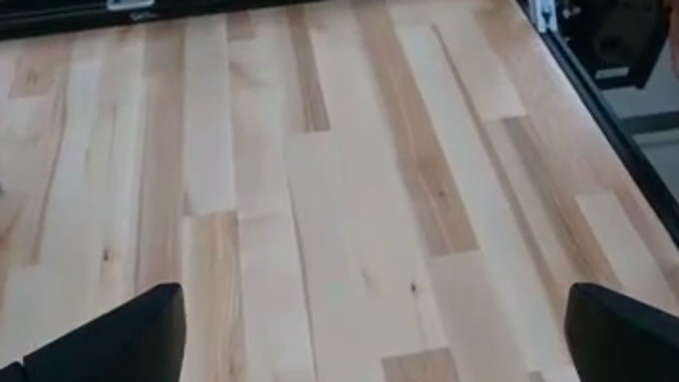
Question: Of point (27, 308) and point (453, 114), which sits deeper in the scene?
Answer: Point (453, 114).

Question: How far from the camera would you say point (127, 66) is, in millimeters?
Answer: 620 millimetres.

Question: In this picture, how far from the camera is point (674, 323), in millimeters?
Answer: 89 millimetres.

